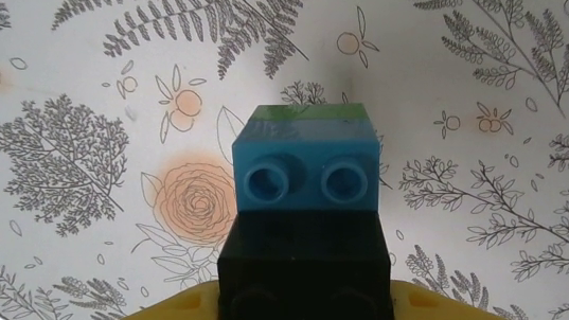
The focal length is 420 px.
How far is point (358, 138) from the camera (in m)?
0.087
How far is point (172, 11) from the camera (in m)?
0.156
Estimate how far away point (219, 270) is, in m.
0.077
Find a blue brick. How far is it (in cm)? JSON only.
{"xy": [305, 166], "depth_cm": 8.7}
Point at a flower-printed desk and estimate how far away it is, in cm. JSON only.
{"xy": [94, 158], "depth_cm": 17.4}
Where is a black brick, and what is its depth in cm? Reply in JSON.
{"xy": [305, 300], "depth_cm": 7.6}
